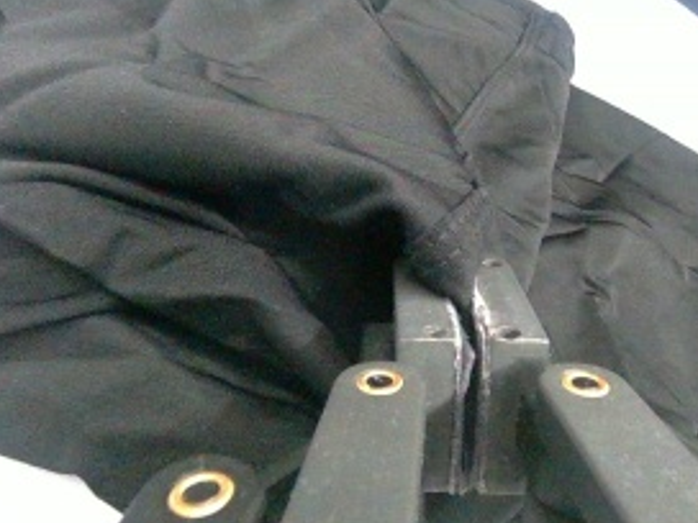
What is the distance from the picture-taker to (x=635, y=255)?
18.2 centimetres

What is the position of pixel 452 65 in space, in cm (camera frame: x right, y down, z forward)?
(3.4, -6.4, 17.9)

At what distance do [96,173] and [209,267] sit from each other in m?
0.029

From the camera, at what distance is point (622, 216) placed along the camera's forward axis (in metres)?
0.191

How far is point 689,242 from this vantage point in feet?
0.652

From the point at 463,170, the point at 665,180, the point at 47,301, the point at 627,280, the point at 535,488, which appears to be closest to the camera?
the point at 535,488

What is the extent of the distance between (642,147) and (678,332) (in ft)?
0.283

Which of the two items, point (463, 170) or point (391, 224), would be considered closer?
point (391, 224)

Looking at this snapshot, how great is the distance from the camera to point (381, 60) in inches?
6.81

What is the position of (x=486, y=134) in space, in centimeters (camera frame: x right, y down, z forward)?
(4.2, -3.9, 16.8)

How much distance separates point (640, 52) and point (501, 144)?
17.0cm

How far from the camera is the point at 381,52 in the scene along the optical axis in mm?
175

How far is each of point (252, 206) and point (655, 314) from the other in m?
0.133

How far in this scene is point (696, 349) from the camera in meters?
0.171

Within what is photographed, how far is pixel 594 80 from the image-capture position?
244 mm

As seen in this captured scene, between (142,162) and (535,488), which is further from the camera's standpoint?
(142,162)

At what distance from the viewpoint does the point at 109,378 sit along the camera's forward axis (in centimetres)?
9.2

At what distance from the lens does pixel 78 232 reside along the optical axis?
0.100 metres

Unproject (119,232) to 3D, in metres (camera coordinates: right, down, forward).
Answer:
(-0.041, -0.005, 0.103)

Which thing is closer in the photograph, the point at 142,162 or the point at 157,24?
the point at 142,162

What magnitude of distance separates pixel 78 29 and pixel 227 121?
0.061 meters

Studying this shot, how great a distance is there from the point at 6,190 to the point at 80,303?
2.3cm

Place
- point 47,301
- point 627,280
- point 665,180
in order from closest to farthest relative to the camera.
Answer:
1. point 47,301
2. point 627,280
3. point 665,180
